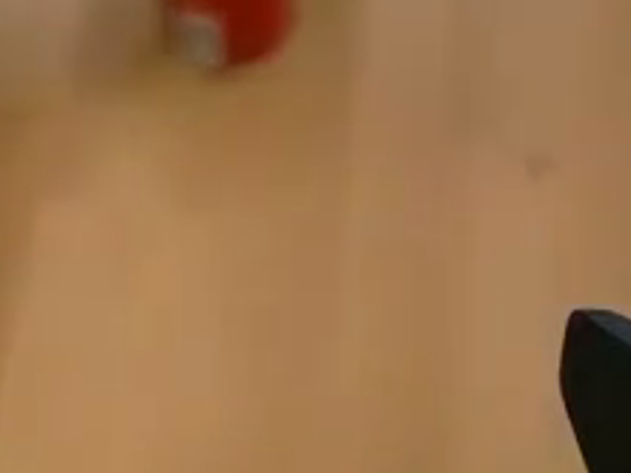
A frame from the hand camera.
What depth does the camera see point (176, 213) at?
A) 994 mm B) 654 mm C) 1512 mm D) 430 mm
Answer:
D
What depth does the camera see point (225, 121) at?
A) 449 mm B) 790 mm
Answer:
A
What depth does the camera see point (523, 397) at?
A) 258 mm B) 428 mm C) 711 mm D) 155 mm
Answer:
B
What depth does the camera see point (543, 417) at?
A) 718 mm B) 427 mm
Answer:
B
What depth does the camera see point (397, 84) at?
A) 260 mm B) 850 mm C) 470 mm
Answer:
C
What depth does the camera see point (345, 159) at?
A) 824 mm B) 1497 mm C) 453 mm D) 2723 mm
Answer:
C
